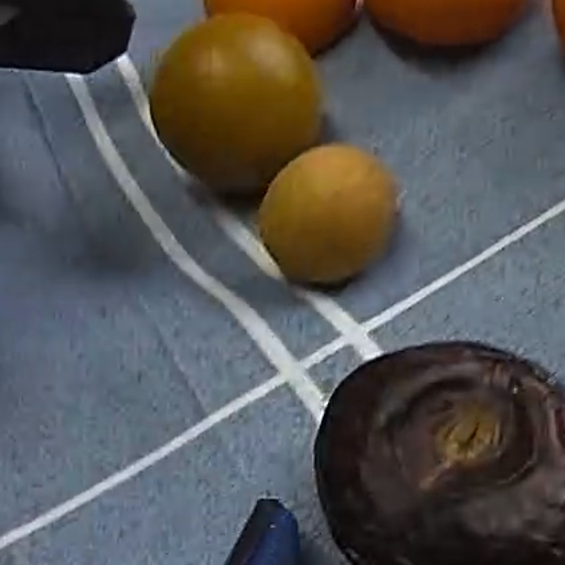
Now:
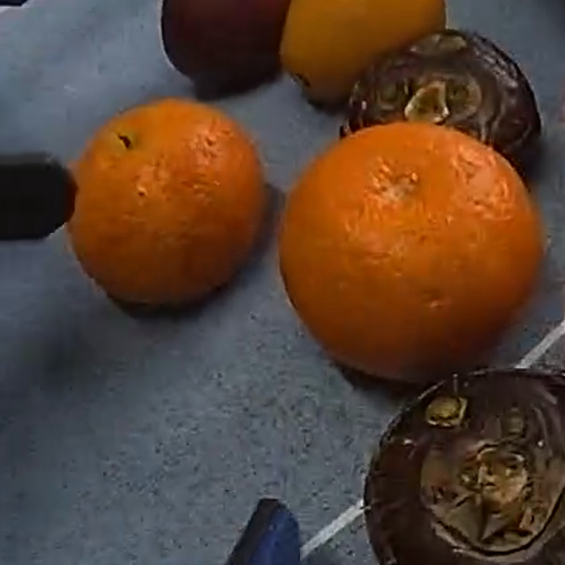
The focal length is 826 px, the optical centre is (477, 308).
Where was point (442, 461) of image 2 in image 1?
out of view
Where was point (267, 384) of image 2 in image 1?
[516, 100]
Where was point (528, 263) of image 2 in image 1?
out of view
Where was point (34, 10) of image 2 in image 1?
out of view
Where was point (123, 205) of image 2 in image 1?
out of view
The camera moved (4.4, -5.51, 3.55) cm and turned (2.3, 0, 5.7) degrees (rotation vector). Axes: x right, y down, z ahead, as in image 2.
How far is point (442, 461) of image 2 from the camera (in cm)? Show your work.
Same point in image 1: out of view, so can't triangulate
Estimated depth ~ 11.8 cm
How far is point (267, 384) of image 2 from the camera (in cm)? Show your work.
Same point in image 1: (516, 100)
Lens distortion: too large to triangulate
Estimated depth ~ 15.1 cm
